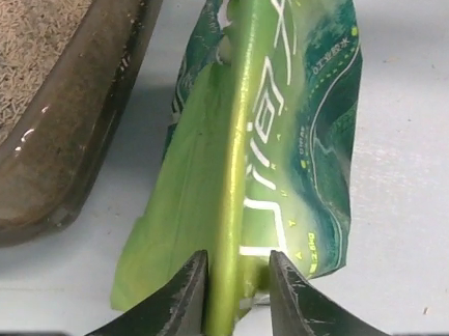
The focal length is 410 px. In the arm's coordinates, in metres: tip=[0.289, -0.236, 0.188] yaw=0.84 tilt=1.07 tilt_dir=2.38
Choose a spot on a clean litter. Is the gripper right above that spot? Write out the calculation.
Clean litter: at (2, 15)
Where the gripper would land: (238, 252)
Error right in the image ≈ -0.195 m
Error up in the image ≈ 0.213 m
Image right, in the arm's axes = (cos(yaw), sin(yaw)) = (cos(0.84), sin(0.84)) = (0.667, 0.745)
Image up, in the arm's axes = (-sin(yaw), cos(yaw)) = (-0.745, 0.667)
Move = error right · image right + error up · image up = -0.195 · (0.667, 0.745) + 0.213 · (-0.745, 0.667) = (-0.289, -0.003) m
Goal = tip + move = (0.289, -0.236) + (-0.289, -0.003) = (0.000, -0.239) m
Distance to move = √((-0.289)² + (-0.003)²) = 0.289 m
Lined up (within 0.02 m)? 0.289 ≥ 0.02, so no
